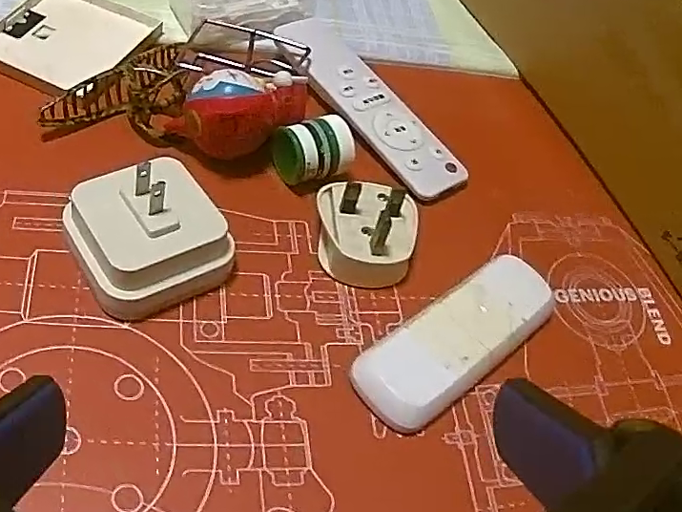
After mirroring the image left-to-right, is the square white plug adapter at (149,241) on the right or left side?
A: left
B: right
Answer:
B: right
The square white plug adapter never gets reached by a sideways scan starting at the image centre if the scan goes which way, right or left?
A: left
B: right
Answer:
B: right
